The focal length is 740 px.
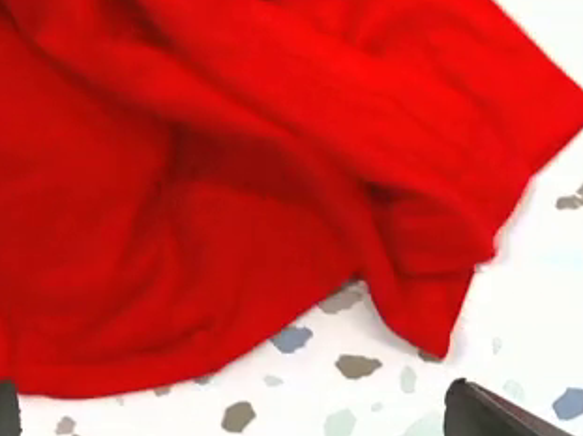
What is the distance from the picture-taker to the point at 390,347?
12.57 inches

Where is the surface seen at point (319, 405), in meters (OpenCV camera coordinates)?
(0.012, 0.082, 0.317)

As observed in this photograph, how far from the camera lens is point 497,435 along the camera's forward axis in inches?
4.73

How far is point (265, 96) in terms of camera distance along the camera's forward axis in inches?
11.34

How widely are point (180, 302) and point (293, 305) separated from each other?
0.050 meters

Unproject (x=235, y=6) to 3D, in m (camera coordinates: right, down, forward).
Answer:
(-0.023, -0.082, 0.301)

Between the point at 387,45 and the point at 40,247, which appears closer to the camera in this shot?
the point at 40,247

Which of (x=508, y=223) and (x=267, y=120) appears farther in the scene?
(x=508, y=223)

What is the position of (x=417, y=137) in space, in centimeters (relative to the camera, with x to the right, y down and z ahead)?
(5.0, -3.2, 31.0)

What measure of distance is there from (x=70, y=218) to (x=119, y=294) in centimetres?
4.0

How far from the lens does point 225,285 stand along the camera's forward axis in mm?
322

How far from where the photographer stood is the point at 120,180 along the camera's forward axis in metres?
0.309

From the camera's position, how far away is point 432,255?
313mm

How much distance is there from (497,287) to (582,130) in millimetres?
76

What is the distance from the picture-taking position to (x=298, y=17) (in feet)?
1.124

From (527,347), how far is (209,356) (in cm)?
13.6

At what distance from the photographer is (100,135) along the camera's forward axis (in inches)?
11.80

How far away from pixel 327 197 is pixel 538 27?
126 mm

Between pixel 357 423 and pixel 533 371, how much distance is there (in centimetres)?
7.7

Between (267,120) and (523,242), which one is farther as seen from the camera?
(523,242)

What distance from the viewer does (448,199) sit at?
301 millimetres
